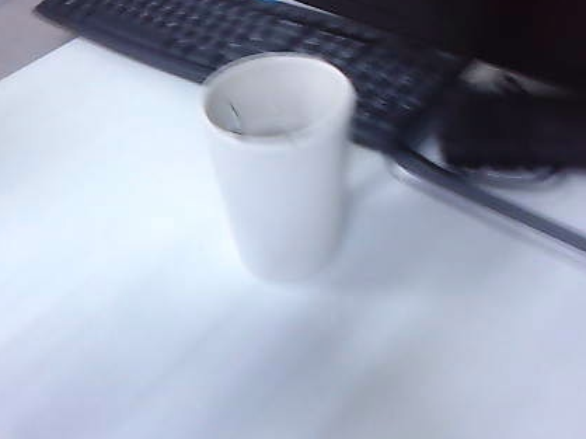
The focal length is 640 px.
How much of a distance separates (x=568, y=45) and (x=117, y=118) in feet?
1.172

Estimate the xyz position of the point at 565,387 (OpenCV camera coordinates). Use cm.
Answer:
(14.6, 9.0, 35.0)

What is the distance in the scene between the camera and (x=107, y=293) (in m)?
0.415

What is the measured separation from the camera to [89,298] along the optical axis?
41.4 centimetres

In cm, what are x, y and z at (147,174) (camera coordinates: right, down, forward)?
(-11.4, -3.5, 49.6)

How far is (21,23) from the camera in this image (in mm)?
792

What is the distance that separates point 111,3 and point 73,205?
0.901ft

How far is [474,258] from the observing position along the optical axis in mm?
417

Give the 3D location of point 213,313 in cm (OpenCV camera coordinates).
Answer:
(-5.0, 5.9, 39.9)

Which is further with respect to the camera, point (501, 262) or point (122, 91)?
point (122, 91)

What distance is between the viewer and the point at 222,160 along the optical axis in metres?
0.342

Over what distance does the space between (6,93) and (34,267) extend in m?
0.231

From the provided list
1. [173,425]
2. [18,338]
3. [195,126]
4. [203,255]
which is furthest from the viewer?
[195,126]

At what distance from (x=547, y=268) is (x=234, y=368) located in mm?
205

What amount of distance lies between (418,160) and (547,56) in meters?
0.113

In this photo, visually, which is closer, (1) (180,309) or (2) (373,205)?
(1) (180,309)

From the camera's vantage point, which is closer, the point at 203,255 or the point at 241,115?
the point at 241,115

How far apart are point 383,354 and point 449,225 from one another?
0.372 ft

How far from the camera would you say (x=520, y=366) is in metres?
0.361

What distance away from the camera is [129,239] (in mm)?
448

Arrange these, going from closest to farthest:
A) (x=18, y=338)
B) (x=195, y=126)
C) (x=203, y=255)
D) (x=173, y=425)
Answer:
(x=173, y=425) → (x=18, y=338) → (x=203, y=255) → (x=195, y=126)

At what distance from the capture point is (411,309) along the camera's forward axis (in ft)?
1.287

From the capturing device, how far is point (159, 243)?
1.455 feet
